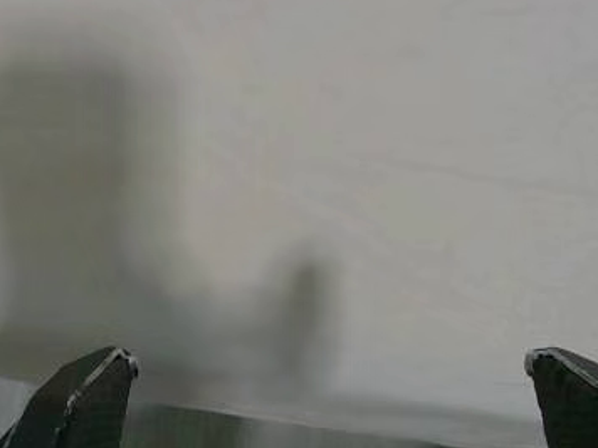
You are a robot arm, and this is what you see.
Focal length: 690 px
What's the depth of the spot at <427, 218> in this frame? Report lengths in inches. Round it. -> 8 inches
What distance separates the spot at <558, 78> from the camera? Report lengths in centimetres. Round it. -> 23 centimetres
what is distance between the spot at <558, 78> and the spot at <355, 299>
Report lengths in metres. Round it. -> 0.10 metres
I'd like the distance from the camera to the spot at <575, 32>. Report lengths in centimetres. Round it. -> 23 centimetres
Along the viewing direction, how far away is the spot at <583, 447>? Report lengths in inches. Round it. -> 4 inches
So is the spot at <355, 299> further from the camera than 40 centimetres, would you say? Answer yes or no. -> No
